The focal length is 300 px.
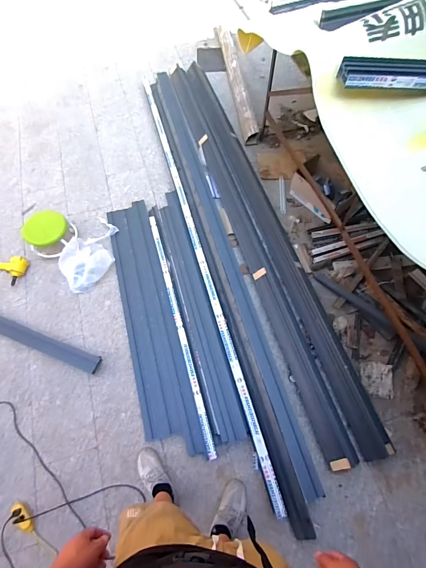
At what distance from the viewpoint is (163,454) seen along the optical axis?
1.389 m

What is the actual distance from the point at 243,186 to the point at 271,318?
978mm

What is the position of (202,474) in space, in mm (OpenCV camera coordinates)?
(-50, 895, 1366)

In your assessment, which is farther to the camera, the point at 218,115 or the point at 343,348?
the point at 218,115

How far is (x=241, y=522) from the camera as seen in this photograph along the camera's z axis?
47.37 inches

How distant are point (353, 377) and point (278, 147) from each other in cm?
175.4

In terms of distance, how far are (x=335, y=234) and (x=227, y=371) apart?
43.05 inches

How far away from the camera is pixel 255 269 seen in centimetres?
184.3

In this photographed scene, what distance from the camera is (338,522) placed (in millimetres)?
1271

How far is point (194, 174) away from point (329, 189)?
3.035 ft

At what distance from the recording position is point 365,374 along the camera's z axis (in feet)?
5.085

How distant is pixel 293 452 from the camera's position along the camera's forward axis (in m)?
1.308

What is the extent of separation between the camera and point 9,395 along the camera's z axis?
1.524m

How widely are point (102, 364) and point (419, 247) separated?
151.8cm

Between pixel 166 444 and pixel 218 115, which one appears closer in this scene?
pixel 166 444

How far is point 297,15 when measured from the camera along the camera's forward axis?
1.812 metres

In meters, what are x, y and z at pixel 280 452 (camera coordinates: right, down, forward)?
(0.306, 0.767, 1.322)

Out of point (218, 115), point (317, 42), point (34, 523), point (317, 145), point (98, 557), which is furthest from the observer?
point (218, 115)

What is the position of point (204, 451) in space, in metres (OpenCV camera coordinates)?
(-0.037, 0.791, 1.375)

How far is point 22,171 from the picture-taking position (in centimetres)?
228.9

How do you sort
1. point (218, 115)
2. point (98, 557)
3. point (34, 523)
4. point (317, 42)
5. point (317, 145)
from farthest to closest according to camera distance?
point (218, 115) → point (317, 145) → point (317, 42) → point (34, 523) → point (98, 557)

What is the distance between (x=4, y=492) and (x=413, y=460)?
75.04 inches

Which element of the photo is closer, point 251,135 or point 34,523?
point 34,523
